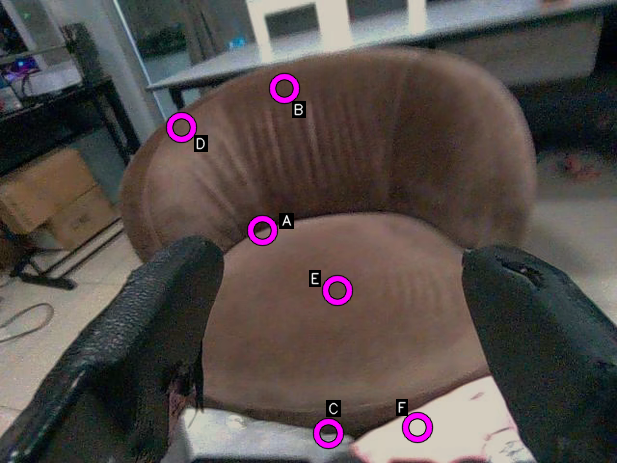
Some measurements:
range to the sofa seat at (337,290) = 0.71m
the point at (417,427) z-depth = 0.53m
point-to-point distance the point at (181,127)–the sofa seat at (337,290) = 0.53m
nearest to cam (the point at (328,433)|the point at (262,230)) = The point at (328,433)
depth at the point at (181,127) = 0.92m
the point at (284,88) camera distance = 0.95m
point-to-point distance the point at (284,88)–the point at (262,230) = 0.35m
